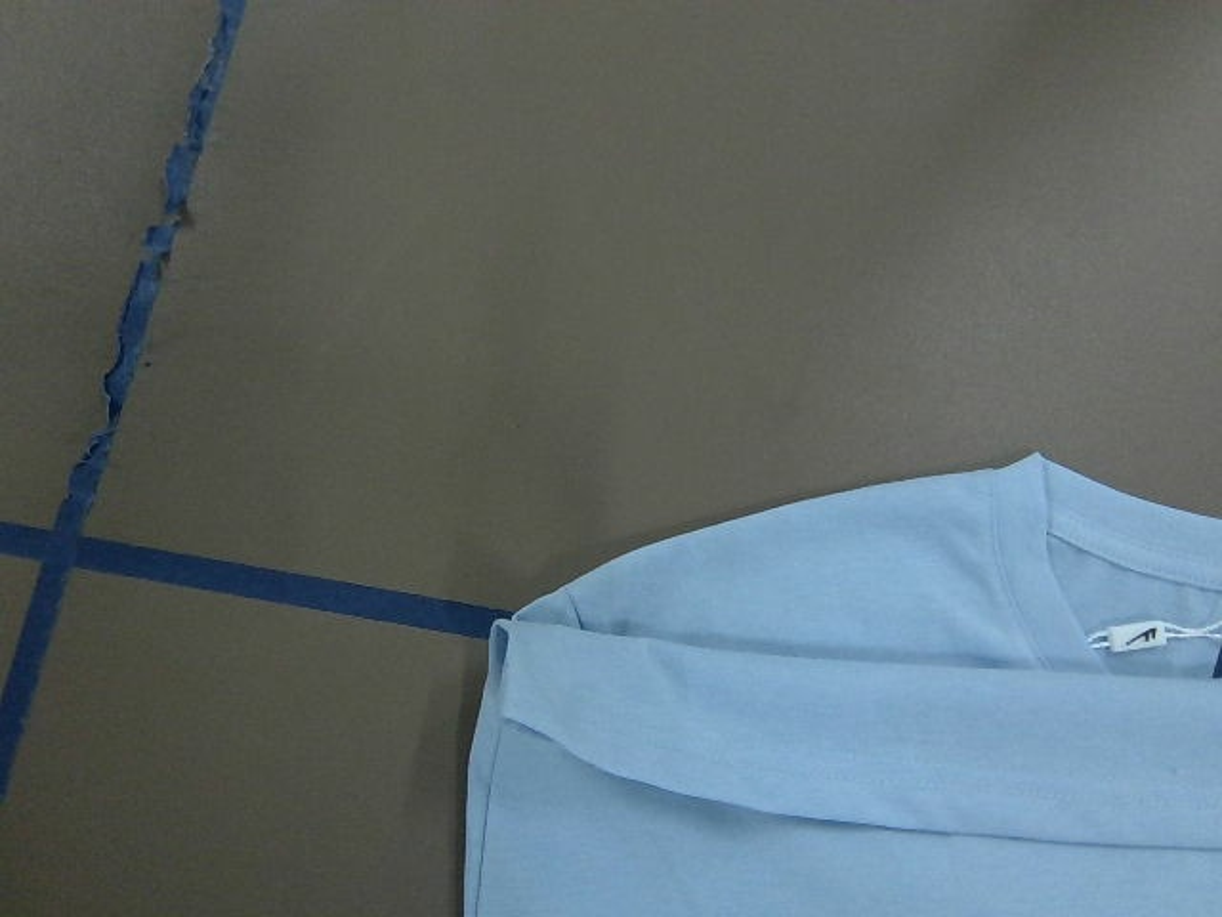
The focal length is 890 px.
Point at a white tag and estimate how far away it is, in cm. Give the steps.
Location: (1138, 635)
Endpoints: (1107, 640), (1166, 631)
Span in pixels = sqrt((1166 - 1107)**2 + (640 - 631)**2) = 60 px
Actual span ~ 2.0 cm
Distance from the camera = focal length * actual span / span in pixels = 890 * 2.0 / 60 = 29.7 cm
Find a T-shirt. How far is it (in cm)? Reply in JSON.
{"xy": [854, 702], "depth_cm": 27.8}
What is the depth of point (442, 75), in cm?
32.6
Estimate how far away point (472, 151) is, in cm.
31.9
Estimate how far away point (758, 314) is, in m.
0.310
